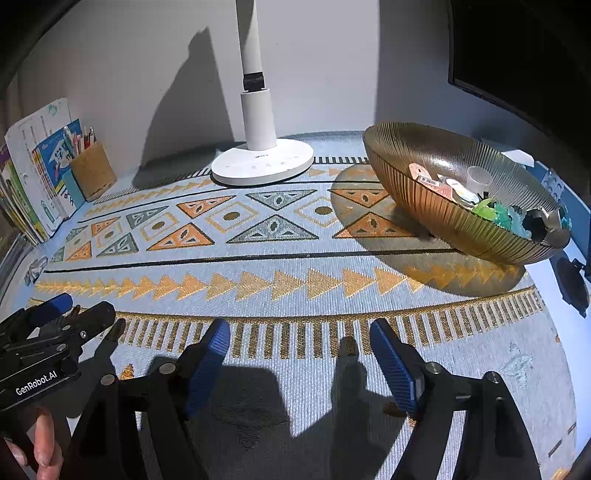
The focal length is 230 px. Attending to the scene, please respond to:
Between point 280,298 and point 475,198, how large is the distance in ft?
0.874

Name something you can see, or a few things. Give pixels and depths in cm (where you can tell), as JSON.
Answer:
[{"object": "amber ribbed glass bowl", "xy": [435, 218]}, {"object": "patterned woven mat", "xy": [296, 266], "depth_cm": 18.3}, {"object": "clear cup", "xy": [478, 177]}, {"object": "dark monitor", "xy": [516, 55]}]

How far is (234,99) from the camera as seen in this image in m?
0.323

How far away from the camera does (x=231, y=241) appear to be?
0.209m

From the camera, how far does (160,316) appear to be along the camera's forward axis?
0.507ft

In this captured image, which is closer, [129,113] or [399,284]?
[399,284]

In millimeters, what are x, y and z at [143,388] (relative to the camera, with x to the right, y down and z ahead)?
(-58, 48, 62)

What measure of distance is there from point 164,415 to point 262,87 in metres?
0.372

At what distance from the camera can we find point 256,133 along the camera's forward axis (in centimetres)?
30.6

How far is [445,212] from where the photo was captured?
0.415ft

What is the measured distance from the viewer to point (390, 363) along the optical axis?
0.277 feet

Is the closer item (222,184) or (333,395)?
(333,395)

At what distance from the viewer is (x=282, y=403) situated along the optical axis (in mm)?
113

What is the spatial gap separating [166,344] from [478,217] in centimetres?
22.7

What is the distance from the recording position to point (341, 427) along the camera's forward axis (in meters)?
0.100

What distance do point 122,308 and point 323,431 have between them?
19.1cm

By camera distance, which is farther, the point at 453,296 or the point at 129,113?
the point at 129,113

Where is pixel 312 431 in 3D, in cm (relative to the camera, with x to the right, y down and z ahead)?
(0.8, 9.3, 10.0)
